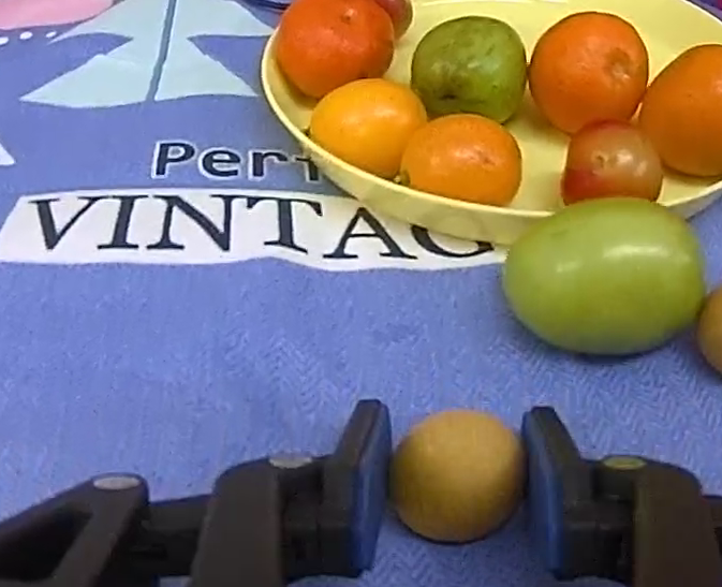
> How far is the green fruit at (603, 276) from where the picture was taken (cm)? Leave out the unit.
17.8
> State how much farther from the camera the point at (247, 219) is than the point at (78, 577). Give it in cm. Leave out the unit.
16.2
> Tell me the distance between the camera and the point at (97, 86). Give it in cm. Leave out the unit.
30.1
